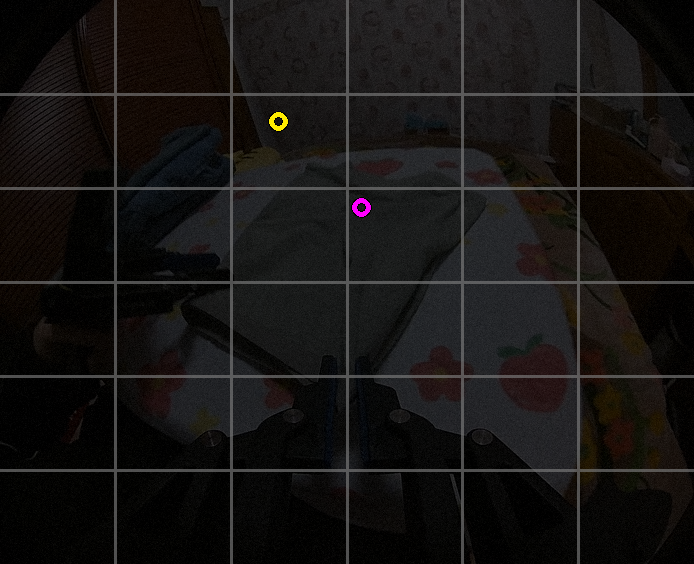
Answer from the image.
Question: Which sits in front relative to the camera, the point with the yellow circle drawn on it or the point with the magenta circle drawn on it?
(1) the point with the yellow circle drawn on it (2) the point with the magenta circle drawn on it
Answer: (2)

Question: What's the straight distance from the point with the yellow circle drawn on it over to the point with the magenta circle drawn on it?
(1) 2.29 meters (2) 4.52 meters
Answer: (1)

